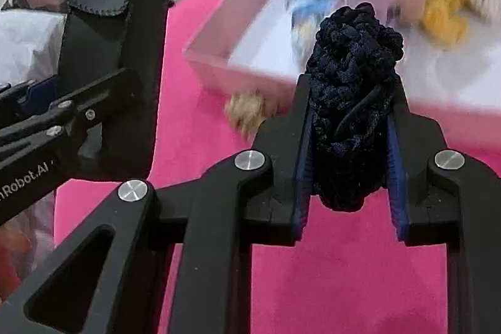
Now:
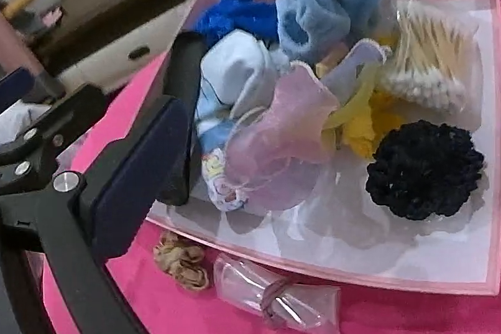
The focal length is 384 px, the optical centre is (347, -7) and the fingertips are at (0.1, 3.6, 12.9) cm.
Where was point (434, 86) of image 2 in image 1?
out of view
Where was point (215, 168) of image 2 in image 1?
[308, 32]
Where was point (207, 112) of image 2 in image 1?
out of view
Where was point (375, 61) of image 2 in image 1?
out of view
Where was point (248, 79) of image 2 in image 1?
out of view
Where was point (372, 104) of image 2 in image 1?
out of view
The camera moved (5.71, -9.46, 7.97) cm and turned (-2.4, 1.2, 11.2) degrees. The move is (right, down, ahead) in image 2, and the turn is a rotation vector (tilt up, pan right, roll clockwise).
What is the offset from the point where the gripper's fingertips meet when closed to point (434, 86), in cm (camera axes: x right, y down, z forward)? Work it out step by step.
Match in image 1: out of view, so can't triangulate
Depth ≈ 22.8 cm
Right of the camera ≈ 5.3 cm
Down from the camera ≈ 5.7 cm
Offset = (right, down, depth) - fingertips = (5.3, 5.7, 22.8) - (0.1, 3.6, 12.9) = (5.2, 2.1, 9.9) cm
Is that point where the fingertips would close? no
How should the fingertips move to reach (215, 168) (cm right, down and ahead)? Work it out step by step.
Match in image 1: (308, 32)
Lens distortion: too large to triangulate
Depth ≈ 23.2 cm
Right of the camera ≈ -9.1 cm
Down from the camera ≈ 12.0 cm
Offset = (right, down, depth) - fingertips = (-9.1, 12.0, 23.2) - (0.1, 3.6, 12.9) = (-9.2, 8.4, 10.3) cm
Is that point where the fingertips would close? no
